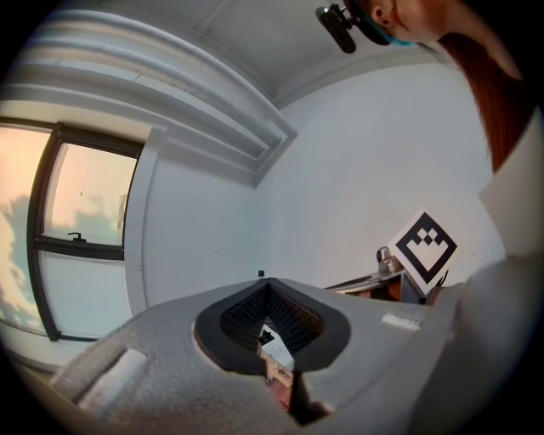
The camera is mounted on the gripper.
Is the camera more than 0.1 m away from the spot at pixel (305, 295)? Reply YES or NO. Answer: NO
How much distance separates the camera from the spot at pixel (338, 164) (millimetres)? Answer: approx. 826 mm
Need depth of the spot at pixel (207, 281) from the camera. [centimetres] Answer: approx. 91.6 cm
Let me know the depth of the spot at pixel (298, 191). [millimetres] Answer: approx. 1019 mm
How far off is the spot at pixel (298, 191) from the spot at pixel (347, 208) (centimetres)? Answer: approx. 40.3 cm
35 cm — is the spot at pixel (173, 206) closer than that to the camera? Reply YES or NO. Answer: NO
